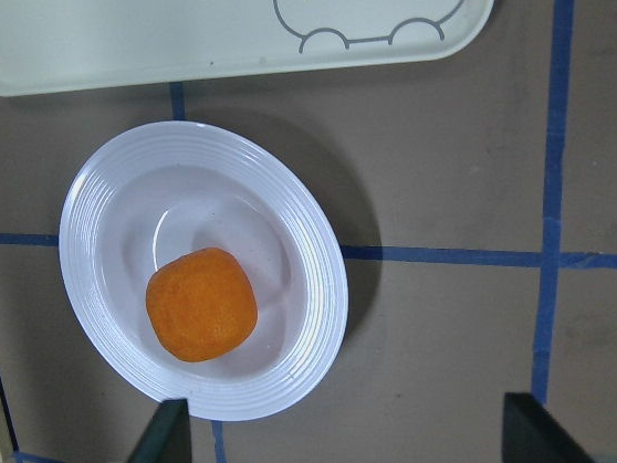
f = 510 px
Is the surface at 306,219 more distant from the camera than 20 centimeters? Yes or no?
yes
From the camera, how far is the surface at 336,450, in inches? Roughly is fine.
16 inches
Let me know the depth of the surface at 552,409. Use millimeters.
338 millimeters
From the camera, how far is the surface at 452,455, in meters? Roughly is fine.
0.37 meters
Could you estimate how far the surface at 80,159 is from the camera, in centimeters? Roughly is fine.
39 centimeters
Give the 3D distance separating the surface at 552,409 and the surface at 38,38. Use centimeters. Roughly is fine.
44 centimeters
